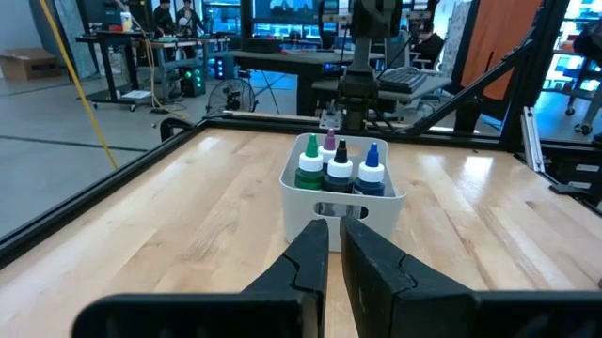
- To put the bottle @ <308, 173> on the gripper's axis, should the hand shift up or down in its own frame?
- Down.
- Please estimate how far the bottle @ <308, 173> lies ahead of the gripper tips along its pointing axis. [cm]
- Roughly 23.4 centimetres.
